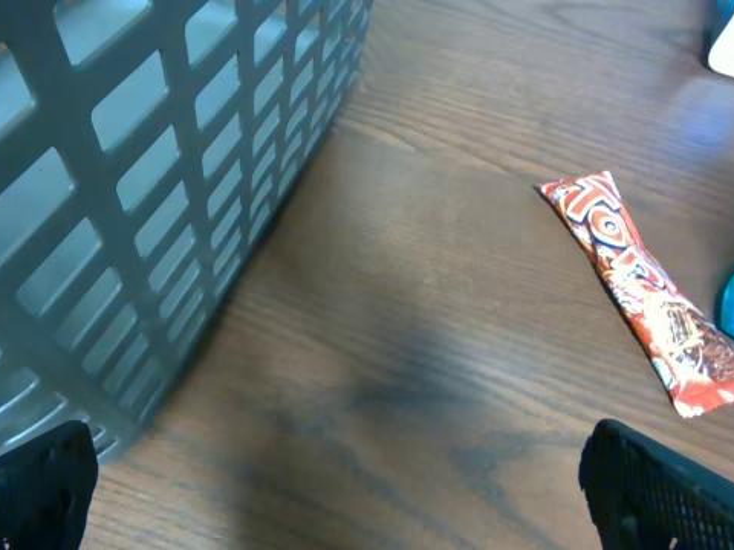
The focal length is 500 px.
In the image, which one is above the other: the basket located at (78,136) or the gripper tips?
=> the basket located at (78,136)
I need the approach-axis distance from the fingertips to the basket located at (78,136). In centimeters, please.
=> roughly 4.6 cm
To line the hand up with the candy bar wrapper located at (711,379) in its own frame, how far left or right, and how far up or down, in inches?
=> right: 8.3 in, down: 3.9 in
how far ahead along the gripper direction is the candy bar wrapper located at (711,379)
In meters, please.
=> roughly 0.148 m
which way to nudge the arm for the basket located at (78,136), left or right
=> left
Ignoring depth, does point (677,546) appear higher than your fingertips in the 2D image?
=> no
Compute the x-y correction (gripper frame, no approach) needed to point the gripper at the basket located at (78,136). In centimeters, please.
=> left: 5.8 cm, up: 5.1 cm
